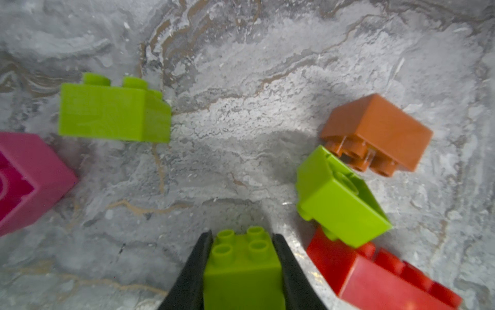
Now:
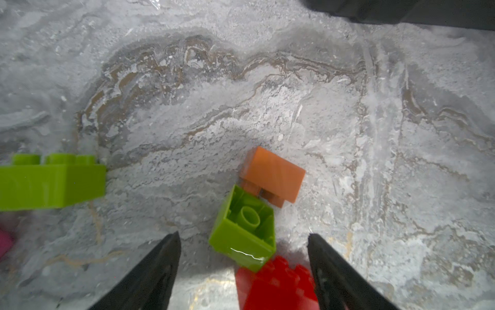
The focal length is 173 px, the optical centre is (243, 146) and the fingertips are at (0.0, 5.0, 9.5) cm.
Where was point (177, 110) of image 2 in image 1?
[252, 50]
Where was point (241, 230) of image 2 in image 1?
[352, 195]
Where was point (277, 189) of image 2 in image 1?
[393, 151]
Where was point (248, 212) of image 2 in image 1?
[343, 178]
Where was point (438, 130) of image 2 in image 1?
out of view
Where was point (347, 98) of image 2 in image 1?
[464, 54]
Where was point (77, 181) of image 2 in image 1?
[151, 115]
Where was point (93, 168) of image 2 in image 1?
[163, 106]
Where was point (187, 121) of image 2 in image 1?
[263, 65]
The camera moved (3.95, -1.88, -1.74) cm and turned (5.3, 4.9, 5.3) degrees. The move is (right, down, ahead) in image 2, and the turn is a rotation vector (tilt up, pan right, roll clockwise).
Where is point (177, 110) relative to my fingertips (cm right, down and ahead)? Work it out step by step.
Same point in image 1: (252, 50)
Lens distortion: small
Corrected for the turn = (252, 50) rotated by (-5.3, -4.9, -5.3) degrees = (229, 70)
Parallax in x = 229 − 177 = 52 px
Pixels from centre = 229 − 243 = -14 px
Depth = (focal length × move right − pixels from centre × move ahead) ÷ parallax = (173 × 3.95 − (-14) × (-1.74)) ÷ 52 = (683.35 − 24.36) ÷ 52 = 658.99 ÷ 52 = 12.7 cm
Right of the camera = (x − centre x) × depth ÷ focal length = (177 − 243) × 12.7 ÷ 173 = -4.8 cm
Down from the camera = (y − centre y) × depth ÷ focal length = (110 − 146) × 12.7 ÷ 173 = -2.6 cm
From the fingertips = (right, down, depth) − fingertips = (-4.8, -2.6, 12.7) − (0.0, 5.0, 9.5) = (-4.8, -7.6, 3.2) cm
Between the fingers? no
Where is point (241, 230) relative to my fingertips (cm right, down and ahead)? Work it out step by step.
Same point in image 1: (352, 195)
Lens distortion: small
Corrected for the turn = (352, 195) rotated by (-5.3, -4.9, -5.3) degrees = (340, 200)
Parallax in x = 340 − 241 = 99 px
Pixels from centre = 340 − 243 = 97 px
Depth = (focal length × move right − pixels from centre × move ahead) ÷ parallax = (173 × 3.95 − 97 × (-1.74)) ÷ 99 = (683.35 − (-168.78)) ÷ 99 = 852.13 ÷ 99 = 8.6 cm
Right of the camera ≈ -0.1 cm
Down from the camera ≈ 3.9 cm
From the fingertips = (right, down, depth) − fingertips = (-0.1, 3.9, 8.6) − (0.0, 5.0, 9.5) = (-0.1, -1.1, -0.9) cm
Between the fingers? maybe
